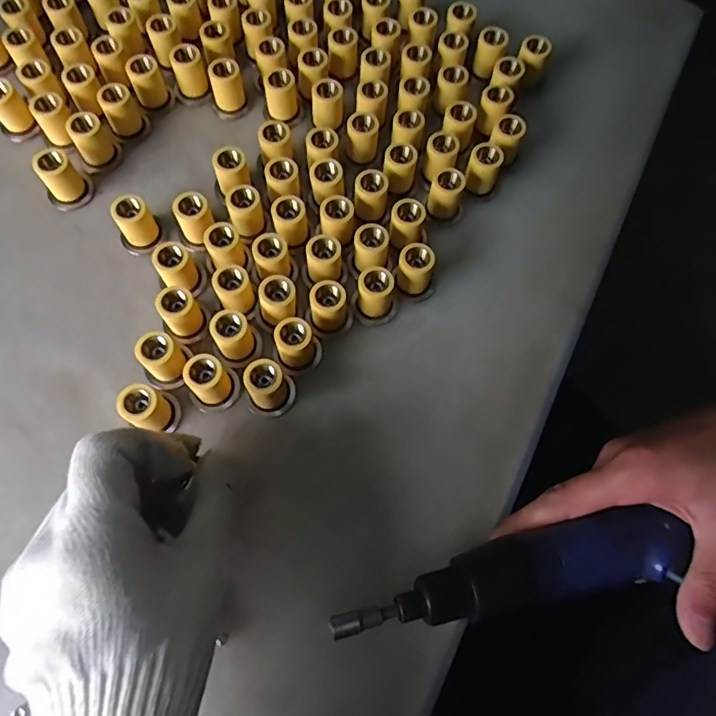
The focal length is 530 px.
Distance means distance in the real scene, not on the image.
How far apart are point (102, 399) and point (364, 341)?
16.7 centimetres

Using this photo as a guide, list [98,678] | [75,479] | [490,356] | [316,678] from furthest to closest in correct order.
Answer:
1. [490,356]
2. [316,678]
3. [75,479]
4. [98,678]

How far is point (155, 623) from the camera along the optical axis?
0.20 metres

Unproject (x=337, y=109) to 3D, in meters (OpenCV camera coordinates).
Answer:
(-0.015, -0.181, 0.389)

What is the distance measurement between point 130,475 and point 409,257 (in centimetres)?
20.3

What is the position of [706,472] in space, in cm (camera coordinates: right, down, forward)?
(17.3, 5.7, 26.5)

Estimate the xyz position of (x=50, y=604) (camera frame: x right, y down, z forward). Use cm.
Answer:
(-11.5, 9.2, 20.0)

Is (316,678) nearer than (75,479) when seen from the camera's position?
No

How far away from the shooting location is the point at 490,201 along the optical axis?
0.39 metres

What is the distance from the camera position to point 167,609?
20.9 cm

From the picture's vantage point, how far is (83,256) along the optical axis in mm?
360

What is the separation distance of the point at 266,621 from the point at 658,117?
0.47 m

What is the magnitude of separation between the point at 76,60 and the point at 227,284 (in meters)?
0.22

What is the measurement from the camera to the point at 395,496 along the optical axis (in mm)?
310

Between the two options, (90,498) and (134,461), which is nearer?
(90,498)

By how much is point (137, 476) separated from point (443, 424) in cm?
17.5

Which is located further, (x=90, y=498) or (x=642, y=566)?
(x=642, y=566)

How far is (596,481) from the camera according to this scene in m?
0.28

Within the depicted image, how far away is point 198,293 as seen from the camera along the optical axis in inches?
14.07

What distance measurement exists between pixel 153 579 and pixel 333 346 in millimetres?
178

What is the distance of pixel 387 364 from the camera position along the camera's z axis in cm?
33.8

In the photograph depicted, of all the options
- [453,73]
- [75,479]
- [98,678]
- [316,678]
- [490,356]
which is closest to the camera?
[98,678]

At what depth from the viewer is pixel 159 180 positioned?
0.38 metres
